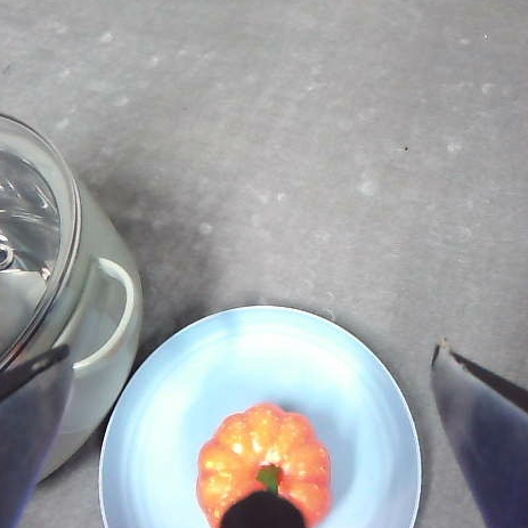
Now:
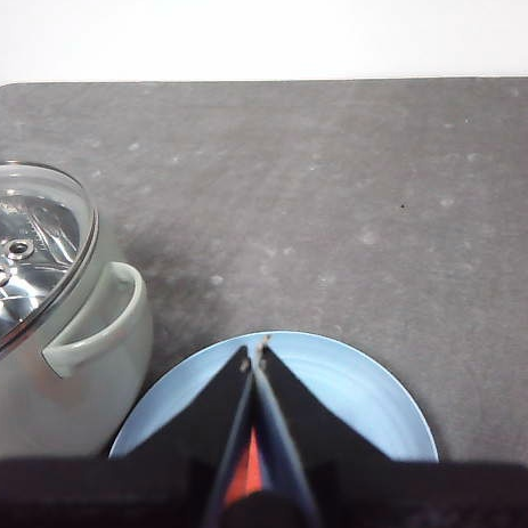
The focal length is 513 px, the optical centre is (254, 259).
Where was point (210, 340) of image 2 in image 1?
[200, 303]
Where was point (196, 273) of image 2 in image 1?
[184, 218]
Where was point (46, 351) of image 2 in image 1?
hidden
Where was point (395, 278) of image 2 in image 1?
[391, 240]
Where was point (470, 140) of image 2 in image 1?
[487, 64]
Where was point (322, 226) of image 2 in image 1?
[318, 168]
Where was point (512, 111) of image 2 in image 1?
out of view
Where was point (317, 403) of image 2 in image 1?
on the gripper
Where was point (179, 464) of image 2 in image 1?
on the gripper
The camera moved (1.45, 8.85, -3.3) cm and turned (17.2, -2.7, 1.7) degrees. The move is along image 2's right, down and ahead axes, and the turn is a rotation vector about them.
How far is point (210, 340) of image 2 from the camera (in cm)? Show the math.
In image 1: (200, 303)
Lens distortion: small
Without the rotation = (200, 303) rotated by (-17.2, 2.7, -1.7) degrees = (225, 468)
Disparity in y = 468 − 340 = 128 px
Pixels from centre = 468 − 259 = 209 px
Depth = (focal length × move down − pixels from centre × move ahead) / disparity = (513 × 8.85 − 209 × (-3.3)) / 128 = (4540.05 − (-689.7)) / 128 = 5229.75 / 128 = 40.9 cm
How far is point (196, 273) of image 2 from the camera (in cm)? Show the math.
In image 1: (184, 218)
Lens distortion: small
Without the rotation = (184, 218) rotated by (-17.2, 2.7, -1.7) degrees = (209, 376)
Disparity in y = 376 − 273 = 103 px
Pixels from centre = 376 − 259 = 117 px
Depth = (focal length × move down − pixels from centre × move ahead) / disparity = (513 × 8.85 − 117 × (-3.3)) / 103 = (4540.05 − (-386.1)) / 103 = 4926.15 / 103 = 47.8 cm
